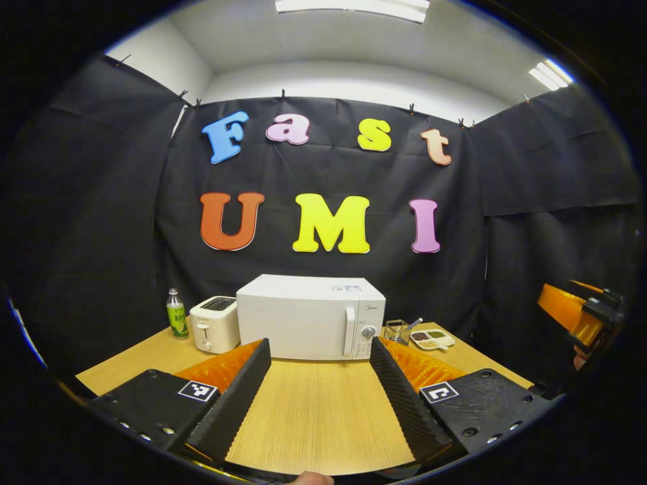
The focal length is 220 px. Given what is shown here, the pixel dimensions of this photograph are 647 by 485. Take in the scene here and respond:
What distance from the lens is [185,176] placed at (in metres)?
0.853

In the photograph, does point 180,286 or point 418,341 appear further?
point 180,286

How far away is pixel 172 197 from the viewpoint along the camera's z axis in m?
0.821

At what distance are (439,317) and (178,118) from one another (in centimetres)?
187.4

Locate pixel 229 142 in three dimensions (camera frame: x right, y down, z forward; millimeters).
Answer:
(-488, -588, 928)

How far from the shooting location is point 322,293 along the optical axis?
57.1cm

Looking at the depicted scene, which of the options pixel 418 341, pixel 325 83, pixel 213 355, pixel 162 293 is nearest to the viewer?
pixel 213 355

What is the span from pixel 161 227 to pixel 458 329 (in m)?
1.624

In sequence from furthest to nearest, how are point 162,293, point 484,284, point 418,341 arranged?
point 484,284 → point 162,293 → point 418,341

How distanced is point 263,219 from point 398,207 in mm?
630

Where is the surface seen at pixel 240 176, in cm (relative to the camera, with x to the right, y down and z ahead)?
(-39.5, -35.4, 92.6)

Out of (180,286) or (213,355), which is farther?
(180,286)

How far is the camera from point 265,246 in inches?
35.93

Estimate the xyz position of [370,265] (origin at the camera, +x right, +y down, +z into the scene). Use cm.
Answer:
(20.9, 11.4, 93.7)

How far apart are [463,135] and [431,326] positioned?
1.288 metres

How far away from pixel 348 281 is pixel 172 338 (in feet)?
2.220

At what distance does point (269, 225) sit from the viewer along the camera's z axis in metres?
0.924

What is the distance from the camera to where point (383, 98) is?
1048mm

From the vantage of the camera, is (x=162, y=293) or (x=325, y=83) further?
(x=325, y=83)

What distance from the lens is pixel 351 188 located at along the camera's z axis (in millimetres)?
979

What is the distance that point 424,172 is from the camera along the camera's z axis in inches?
38.72

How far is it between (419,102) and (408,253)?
1195mm

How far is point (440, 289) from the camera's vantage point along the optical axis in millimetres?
924
